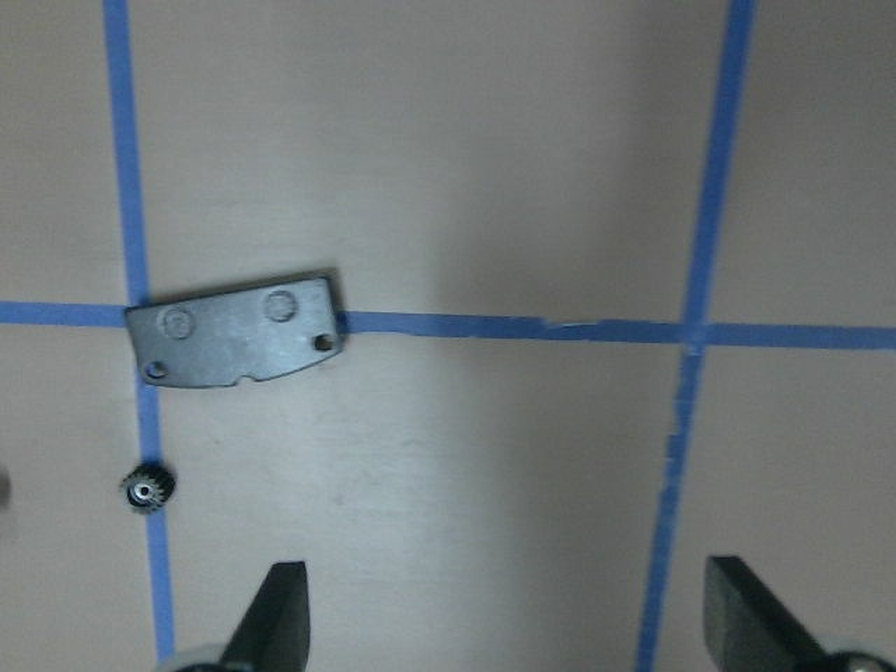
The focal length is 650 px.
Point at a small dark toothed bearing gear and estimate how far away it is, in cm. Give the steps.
Pixel: (147, 486)
Edge pixels: (128, 504), (168, 471)
Apparent size = √((168 - 128)² + (504 - 471)²) = 52 px
True size ≈ 2.3 cm
Distance from the camera = focal length × true size / apparent size = 650 × 2.3 / 52 = 28.7 cm
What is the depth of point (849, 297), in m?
0.272
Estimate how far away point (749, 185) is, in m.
0.262
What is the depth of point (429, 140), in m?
0.262
